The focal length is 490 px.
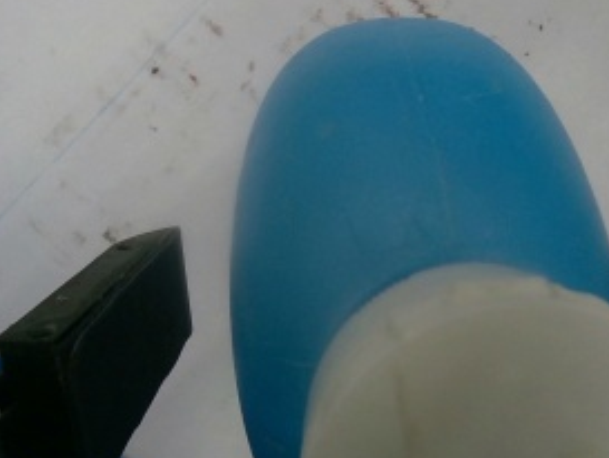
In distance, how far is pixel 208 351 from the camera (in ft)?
0.756

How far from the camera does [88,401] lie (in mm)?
70

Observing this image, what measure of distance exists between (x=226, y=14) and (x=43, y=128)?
0.094 metres

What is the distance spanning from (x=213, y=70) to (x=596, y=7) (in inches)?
6.89

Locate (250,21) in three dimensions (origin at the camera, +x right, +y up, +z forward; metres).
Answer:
(-0.023, 0.091, 0.212)

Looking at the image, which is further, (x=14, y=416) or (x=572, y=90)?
(x=572, y=90)

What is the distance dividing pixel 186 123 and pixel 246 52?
0.041 m

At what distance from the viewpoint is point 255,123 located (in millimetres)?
214

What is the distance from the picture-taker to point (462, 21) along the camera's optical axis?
208mm

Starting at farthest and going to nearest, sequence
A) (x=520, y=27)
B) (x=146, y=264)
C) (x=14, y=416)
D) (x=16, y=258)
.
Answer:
(x=16, y=258), (x=520, y=27), (x=146, y=264), (x=14, y=416)

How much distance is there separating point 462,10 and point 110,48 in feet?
0.511

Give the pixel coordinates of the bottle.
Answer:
(411, 173)

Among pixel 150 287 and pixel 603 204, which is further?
pixel 603 204

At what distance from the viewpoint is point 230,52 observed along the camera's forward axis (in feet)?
0.702

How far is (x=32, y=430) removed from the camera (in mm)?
68

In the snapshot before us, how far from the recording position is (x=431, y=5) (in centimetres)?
20.8

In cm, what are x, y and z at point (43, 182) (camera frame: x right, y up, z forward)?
(-11.5, 2.1, 22.4)

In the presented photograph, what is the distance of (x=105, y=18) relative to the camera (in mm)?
215
